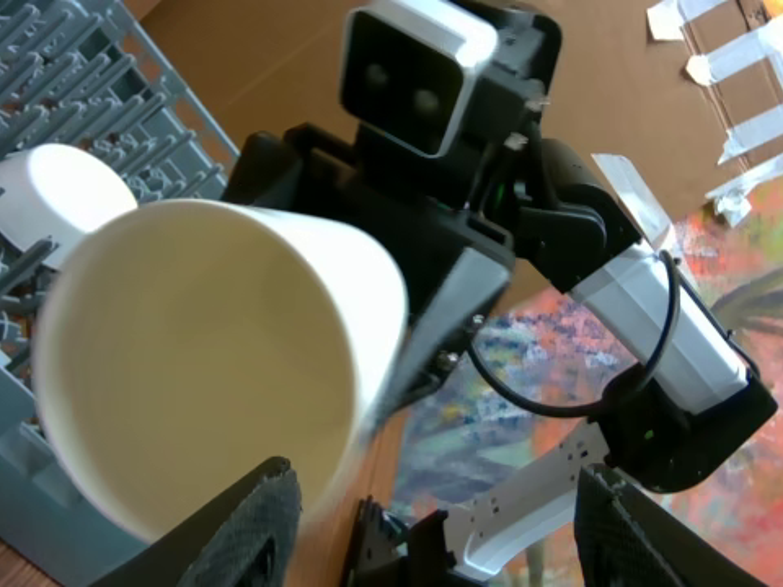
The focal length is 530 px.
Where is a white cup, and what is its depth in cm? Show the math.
Location: (66, 196)
Edge pixels: (1, 235), (98, 159)
Size in pixels = sqrt((98 - 1)^2 + (235 - 159)^2) = 123 px
Actual size ≈ 10.2 cm
Distance = focal length * actual size / size in pixels = 530 * 10.2 / 123 = 44.0 cm
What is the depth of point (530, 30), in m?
0.25
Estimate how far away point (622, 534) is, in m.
0.07
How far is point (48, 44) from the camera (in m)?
0.59
